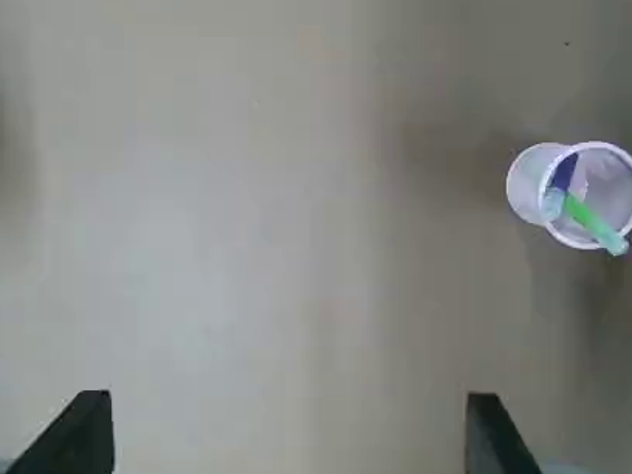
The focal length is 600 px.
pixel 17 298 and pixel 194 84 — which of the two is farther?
pixel 17 298

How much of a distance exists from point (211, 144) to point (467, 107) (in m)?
0.248

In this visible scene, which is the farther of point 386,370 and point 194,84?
point 386,370

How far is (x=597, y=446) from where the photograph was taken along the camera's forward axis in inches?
25.20

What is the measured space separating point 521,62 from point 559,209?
15.3cm

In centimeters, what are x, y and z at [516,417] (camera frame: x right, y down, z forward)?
(20.9, 18.8, 63.2)

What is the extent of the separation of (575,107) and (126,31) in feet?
1.428

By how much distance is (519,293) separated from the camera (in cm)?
60.8

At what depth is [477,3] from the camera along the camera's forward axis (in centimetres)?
55.4

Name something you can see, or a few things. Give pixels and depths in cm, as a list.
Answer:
- purple pen (564, 178): 53.7 cm
- green pen (592, 223): 49.2 cm

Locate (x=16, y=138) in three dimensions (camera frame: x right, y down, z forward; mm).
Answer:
(-286, -94, 570)

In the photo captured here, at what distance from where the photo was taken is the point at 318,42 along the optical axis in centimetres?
55.8

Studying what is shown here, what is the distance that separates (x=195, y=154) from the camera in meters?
0.576

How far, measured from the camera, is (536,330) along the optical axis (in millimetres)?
616

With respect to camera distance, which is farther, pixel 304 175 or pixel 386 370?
pixel 386 370

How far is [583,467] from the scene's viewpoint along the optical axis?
2.113 feet

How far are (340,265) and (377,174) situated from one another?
0.097 m

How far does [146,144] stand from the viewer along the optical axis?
1.881 feet
